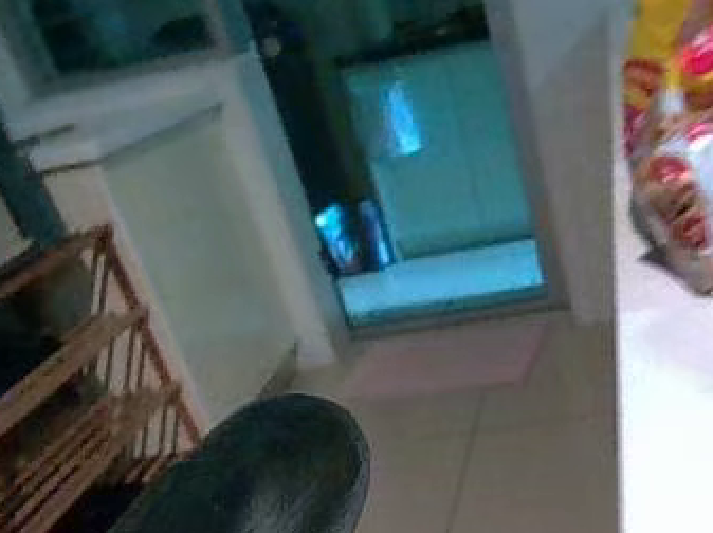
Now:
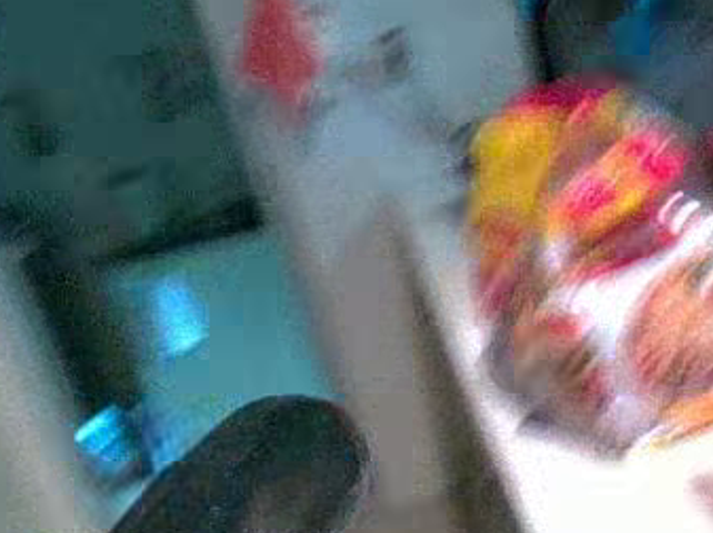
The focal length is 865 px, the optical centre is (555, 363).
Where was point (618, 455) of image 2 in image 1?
[707, 299]
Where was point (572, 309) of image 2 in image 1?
[677, 160]
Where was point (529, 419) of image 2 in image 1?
[647, 255]
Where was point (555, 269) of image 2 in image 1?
[670, 120]
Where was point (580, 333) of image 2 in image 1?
[680, 184]
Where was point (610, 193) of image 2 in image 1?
out of view
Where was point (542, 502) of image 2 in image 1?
[630, 328]
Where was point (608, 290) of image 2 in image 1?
out of view
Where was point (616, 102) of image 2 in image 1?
out of view
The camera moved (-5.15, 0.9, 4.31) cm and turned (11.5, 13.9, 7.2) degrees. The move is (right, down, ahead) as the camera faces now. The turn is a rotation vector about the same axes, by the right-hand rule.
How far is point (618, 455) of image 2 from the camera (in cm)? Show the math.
Same point in image 1: (707, 299)
Lens distortion: small
Without the rotation = (707, 299) rotated by (-11.5, -13.9, -7.2) degrees = (497, 468)
Parallax in x = 497 − 618 = -121 px
Pixels from centre = 497 − 555 = -58 px
Depth = (focal length × move right − pixels from centre × move ahead) ÷ parallax = (865 × (-5.15) − (-58) × 4.31) ÷ (-121) = (-4454.75 − (-249.98)) ÷ (-121) = -4204.77 ÷ (-121) = 34.8 cm
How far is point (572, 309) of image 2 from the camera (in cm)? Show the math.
Same point in image 1: (677, 160)
Lens distortion: small
Without the rotation = (677, 160) rotated by (-11.5, -13.9, -7.2) degrees = (451, 338)
Parallax in x = 451 − 572 = -121 px
Pixels from centre = 451 − 555 = -104 px
Depth = (focal length × move right − pixels from centre × move ahead) ÷ parallax = (865 × (-5.15) − (-104) × 4.31) ÷ (-121) = (-4454.75 − (-448.24)) ÷ (-121) = -4006.51 ÷ (-121) = 33.1 cm
